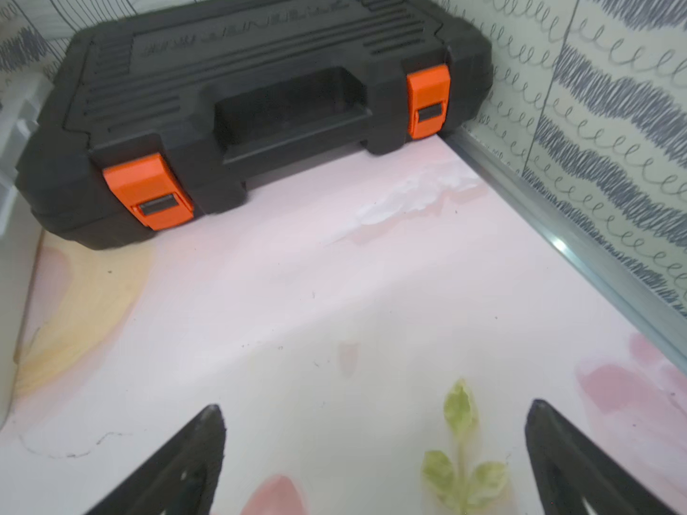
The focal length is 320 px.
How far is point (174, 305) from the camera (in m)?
0.222
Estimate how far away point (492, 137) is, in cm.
34.2
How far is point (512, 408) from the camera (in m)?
0.171
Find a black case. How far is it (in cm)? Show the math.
Position in the image: (289, 81)
Endpoints: (17, 169), (449, 15)
Apparent span = sqrt((449 - 17)^2 + (169 - 15)^2) = 459 px
Actual span: about 34.5 cm
Distance from the camera = focal length * actual span / apparent span = 320 * 34.5 / 459 = 24.1 cm
